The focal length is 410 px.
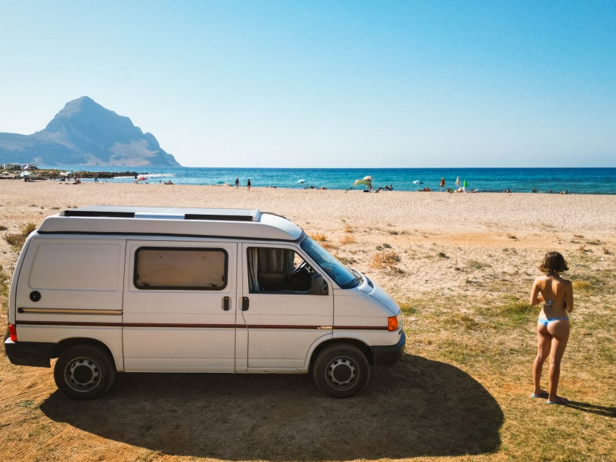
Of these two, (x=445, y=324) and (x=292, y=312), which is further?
(x=445, y=324)

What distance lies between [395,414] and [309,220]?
2092cm

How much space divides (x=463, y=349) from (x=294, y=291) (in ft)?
12.5

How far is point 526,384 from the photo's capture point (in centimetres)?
633

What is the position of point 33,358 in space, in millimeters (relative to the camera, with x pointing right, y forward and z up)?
(-3601, 5374, -1671)

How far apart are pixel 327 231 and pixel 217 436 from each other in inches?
641

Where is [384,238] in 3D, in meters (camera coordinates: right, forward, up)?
(3.48, 19.04, -0.33)

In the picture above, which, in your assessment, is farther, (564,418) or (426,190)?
(426,190)

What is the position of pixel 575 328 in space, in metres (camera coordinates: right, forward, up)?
(5.37, 8.52, -1.95)

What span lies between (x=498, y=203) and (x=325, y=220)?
19.8 meters

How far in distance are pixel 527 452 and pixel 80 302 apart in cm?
565

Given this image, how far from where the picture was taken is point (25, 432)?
4.93 metres

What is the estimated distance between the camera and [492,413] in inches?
218

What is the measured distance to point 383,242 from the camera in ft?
57.7

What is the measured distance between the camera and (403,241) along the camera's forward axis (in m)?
18.3

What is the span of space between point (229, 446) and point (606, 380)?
18.6ft

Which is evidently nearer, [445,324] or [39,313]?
[39,313]

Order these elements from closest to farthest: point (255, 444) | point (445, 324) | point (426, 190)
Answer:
1. point (255, 444)
2. point (445, 324)
3. point (426, 190)

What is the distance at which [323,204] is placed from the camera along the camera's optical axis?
36.4 meters

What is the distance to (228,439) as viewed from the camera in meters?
4.89

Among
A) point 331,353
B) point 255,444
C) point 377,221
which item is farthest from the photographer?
point 377,221

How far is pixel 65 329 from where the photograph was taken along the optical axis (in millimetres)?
5352

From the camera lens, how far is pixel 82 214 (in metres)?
5.60
